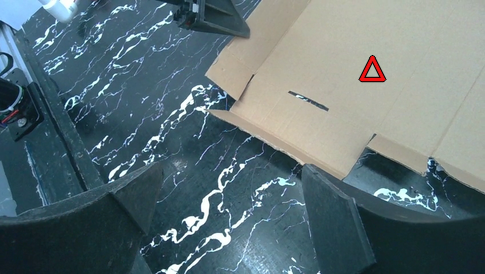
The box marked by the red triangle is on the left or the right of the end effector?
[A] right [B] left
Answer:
A
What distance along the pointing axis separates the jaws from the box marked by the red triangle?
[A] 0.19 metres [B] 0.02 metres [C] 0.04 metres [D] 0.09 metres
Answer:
A
